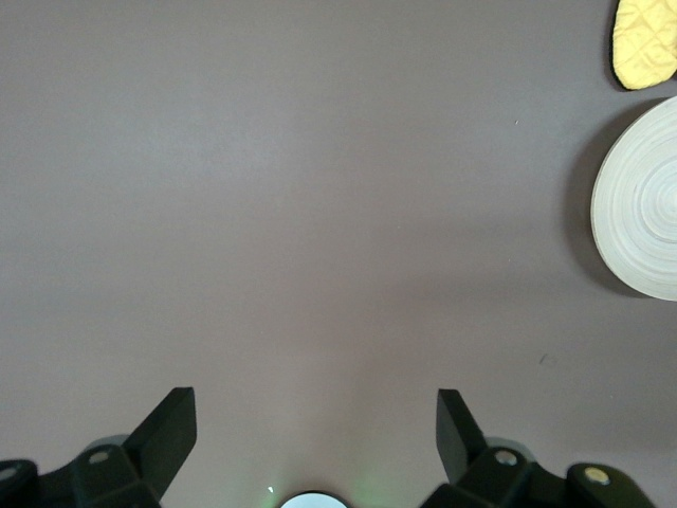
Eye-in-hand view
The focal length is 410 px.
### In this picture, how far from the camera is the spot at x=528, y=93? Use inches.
about 23.2 inches

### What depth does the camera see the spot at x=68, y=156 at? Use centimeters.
about 61.3 centimeters

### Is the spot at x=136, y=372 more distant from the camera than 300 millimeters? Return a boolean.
true

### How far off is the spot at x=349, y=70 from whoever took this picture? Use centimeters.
about 58.4 centimeters

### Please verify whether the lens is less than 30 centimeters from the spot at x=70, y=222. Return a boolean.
false

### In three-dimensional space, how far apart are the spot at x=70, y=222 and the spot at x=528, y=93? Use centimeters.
about 71.7 centimeters

